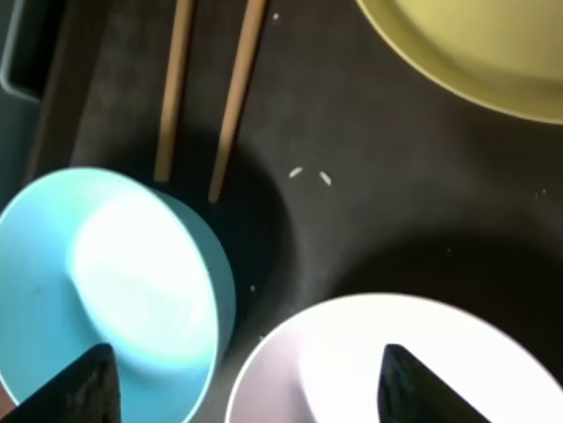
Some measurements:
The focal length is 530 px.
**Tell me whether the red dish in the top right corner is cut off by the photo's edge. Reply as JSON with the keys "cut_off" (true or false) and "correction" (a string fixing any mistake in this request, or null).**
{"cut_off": true, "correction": "The dish in the top right corner is yellow, not red."}

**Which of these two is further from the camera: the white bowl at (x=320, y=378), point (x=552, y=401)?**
The white bowl at (x=320, y=378)

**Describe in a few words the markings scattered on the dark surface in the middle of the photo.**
small whitish specks

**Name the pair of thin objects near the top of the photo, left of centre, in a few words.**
wooden sticks, like chopsticks

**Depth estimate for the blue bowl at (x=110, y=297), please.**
Approx. 25.6 centimetres

